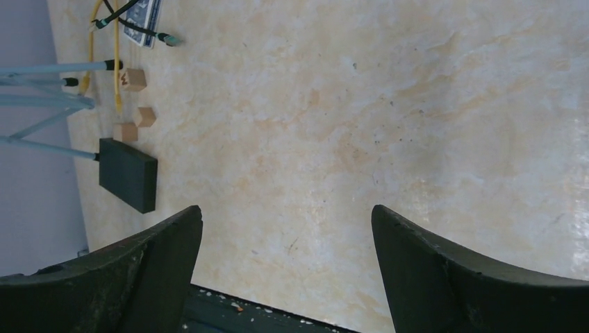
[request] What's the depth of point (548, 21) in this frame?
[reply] 0.226 m
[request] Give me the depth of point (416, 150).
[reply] 0.291 m
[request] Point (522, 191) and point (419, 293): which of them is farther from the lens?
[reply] point (522, 191)
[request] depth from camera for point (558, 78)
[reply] 0.227 m
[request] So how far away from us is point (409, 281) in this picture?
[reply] 0.101 m
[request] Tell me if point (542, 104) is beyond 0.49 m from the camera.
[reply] nope
